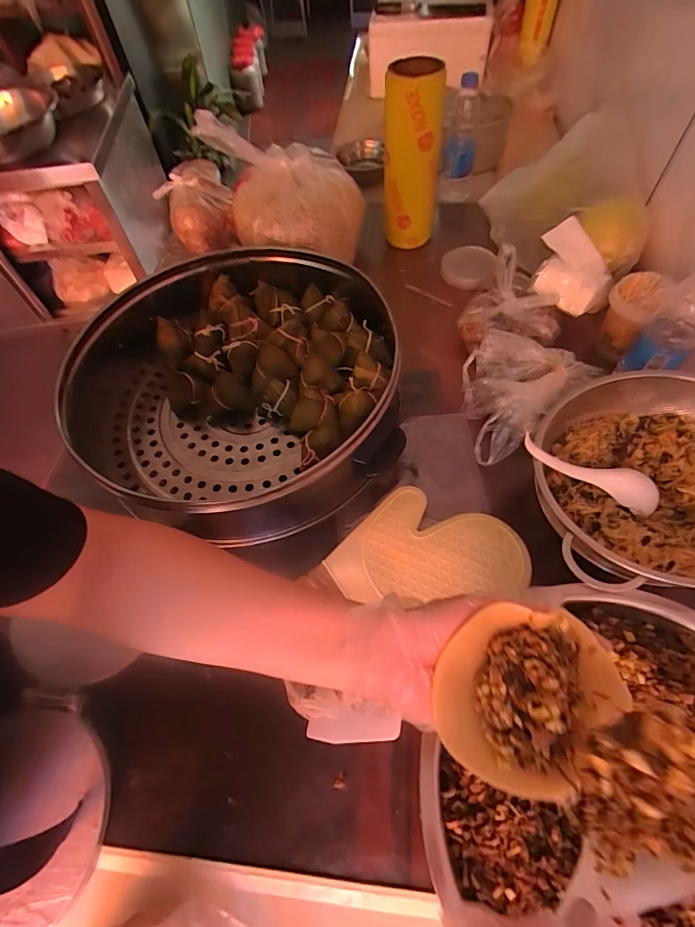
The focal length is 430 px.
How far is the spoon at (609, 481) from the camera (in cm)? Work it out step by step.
Edges: (526, 432), (658, 504)
Physical size parallel to the image plane ≈ 16.5 cm
Size in pixels = √((658 − 526)² + (504 − 432)²) = 150 px
Distance from the camera = focal length × physical size ÷ size in pixels = 430 × 16.5 ÷ 150 = 47.3 cm
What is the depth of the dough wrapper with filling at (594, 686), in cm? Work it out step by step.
Edges: (471, 616), (617, 718)
Physical size parallel to the image plane ≈ 12.0 cm
Size in pixels = √((617 − 471)² + (718 − 616)²) = 178 px
Distance from the camera = focal length × physical size ÷ size in pixels = 430 × 12.0 ÷ 178 = 29.0 cm
